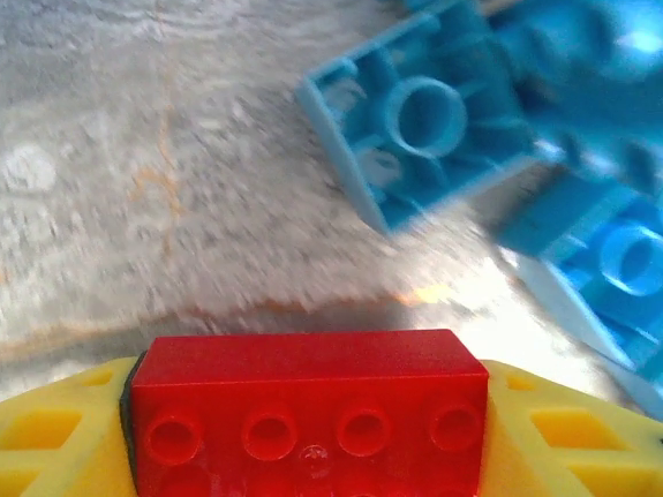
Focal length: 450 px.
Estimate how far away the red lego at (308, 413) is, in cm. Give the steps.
True size ≈ 5.9 cm
Endpoints: (133, 413), (484, 413)
Apparent size = 484 - 133 = 351 px
Distance = focal length × true size / apparent size = 450 × 5.9 / 351 = 7.6 cm
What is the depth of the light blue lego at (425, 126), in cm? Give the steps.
True size ≈ 3.1 cm
Endpoints: (379, 35), (459, 193)
Apparent size = √((459 - 379)² + (193 - 35)²) = 177 px
Distance = focal length × true size / apparent size = 450 × 3.1 / 177 = 7.9 cm
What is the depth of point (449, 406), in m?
0.073
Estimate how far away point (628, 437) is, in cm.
6.3
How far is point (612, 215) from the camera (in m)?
0.094
